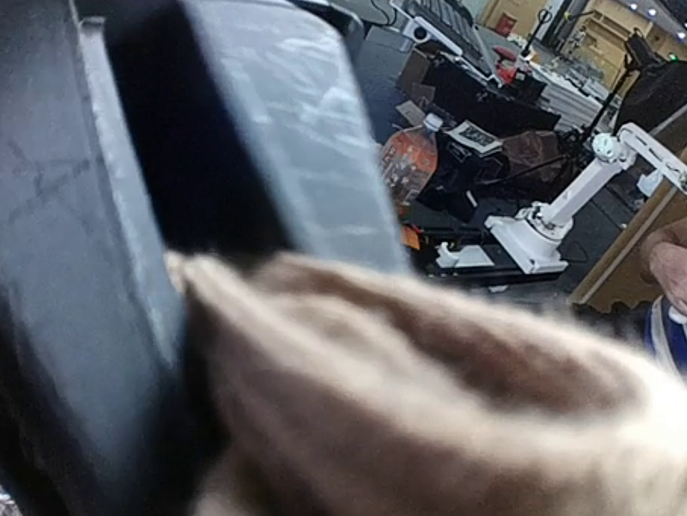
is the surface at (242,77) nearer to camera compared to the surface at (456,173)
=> Yep.
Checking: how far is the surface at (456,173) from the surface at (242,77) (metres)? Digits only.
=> 3.07
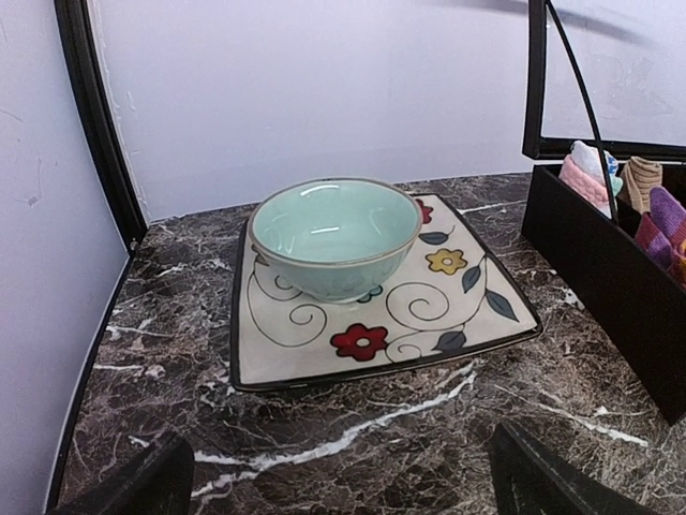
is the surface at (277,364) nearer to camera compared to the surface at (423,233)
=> Yep.
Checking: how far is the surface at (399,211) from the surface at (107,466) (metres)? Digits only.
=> 0.27
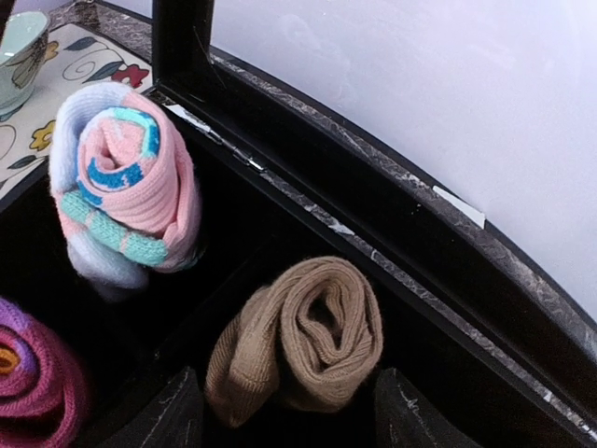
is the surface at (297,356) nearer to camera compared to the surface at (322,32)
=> Yep.
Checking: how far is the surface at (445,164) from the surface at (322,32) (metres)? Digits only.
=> 0.16
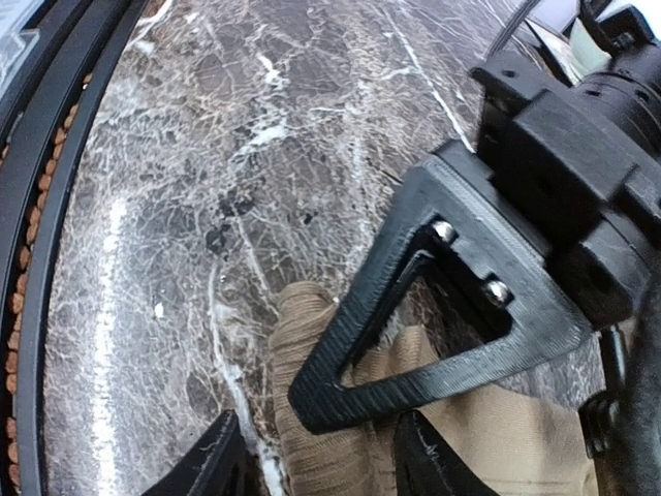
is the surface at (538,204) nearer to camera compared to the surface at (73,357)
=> Yep.
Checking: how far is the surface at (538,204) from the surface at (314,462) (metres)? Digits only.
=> 0.09
